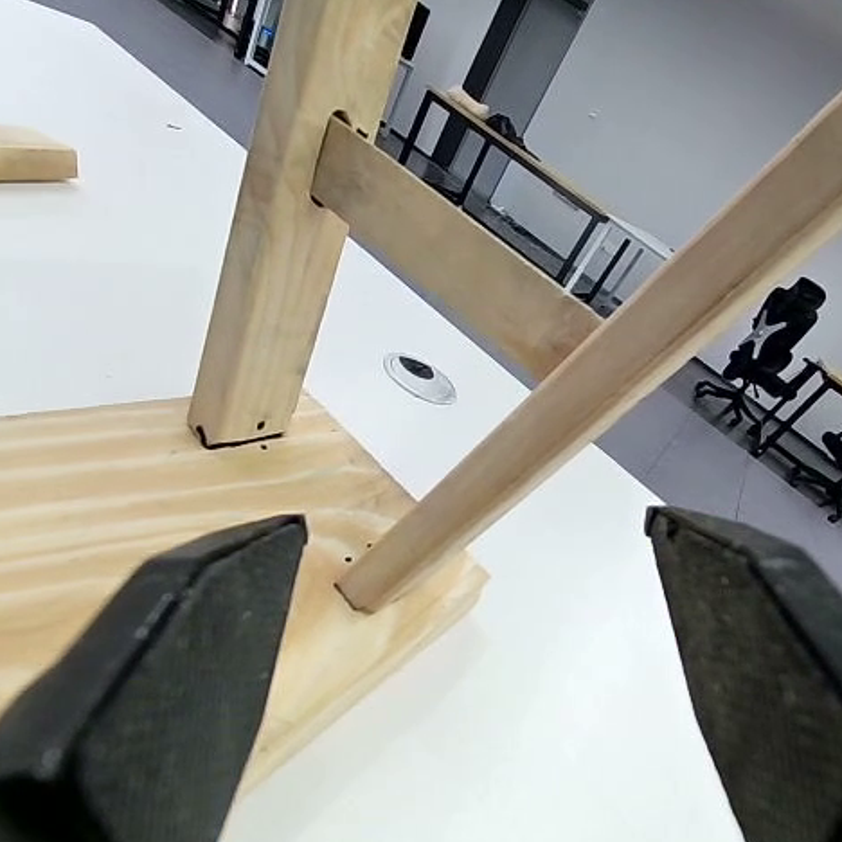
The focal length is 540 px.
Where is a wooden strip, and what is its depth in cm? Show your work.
Position in the image: (459, 254)
Opposite edges: (418, 284), (468, 218)
Size in the image = sqrt((468 - 418)^2 + (284 - 218)^2) = 83 px
True size: about 2.3 cm
Distance = focal length * true size / size in the image = 540 * 2.3 / 83 = 15.0 cm
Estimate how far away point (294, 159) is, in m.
0.16
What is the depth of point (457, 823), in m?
0.17
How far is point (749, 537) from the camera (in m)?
0.07
